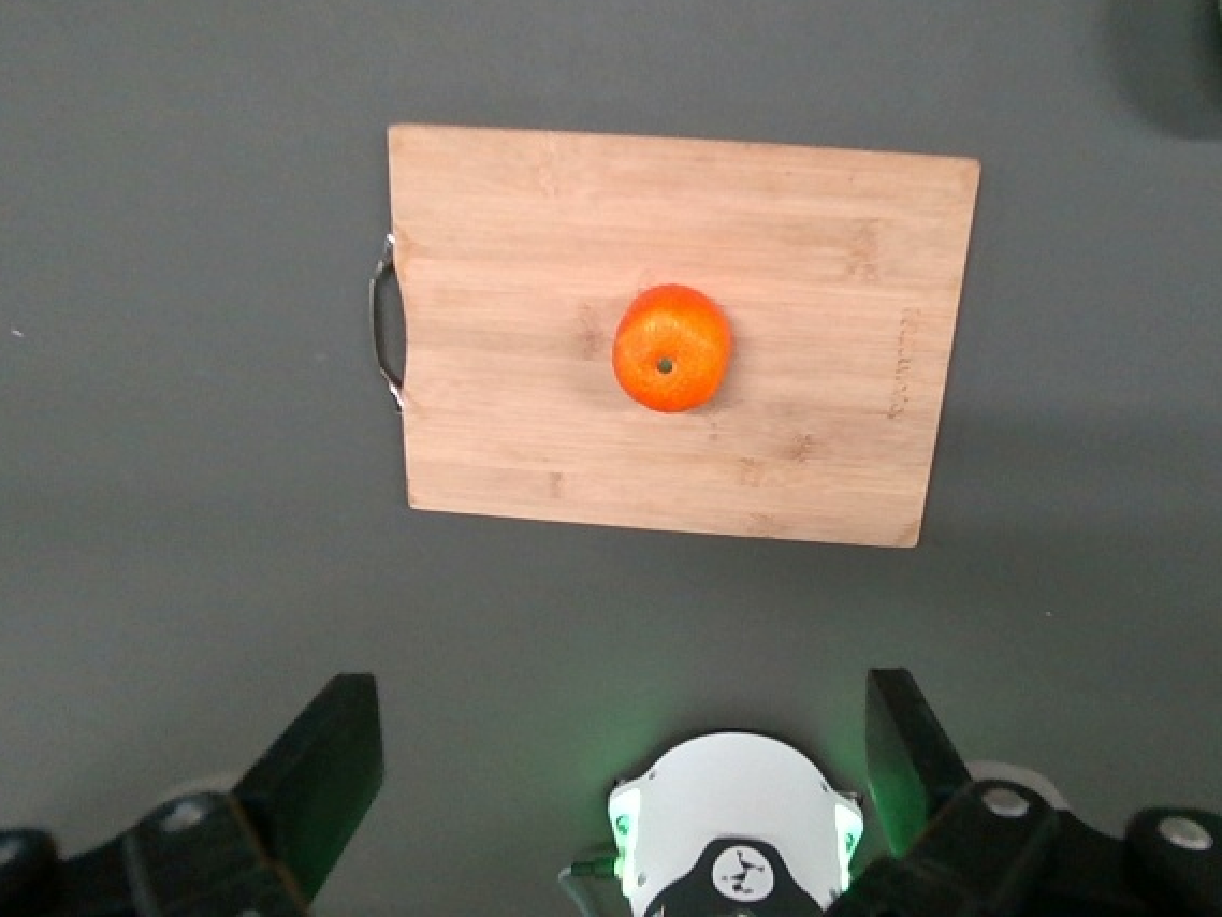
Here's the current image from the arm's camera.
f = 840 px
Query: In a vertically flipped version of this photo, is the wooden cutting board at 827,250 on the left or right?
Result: right
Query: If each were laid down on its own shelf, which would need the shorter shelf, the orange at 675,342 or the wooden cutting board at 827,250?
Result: the orange
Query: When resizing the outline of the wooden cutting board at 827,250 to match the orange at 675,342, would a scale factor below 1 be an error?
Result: no
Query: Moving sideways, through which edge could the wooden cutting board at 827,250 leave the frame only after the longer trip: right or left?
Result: left
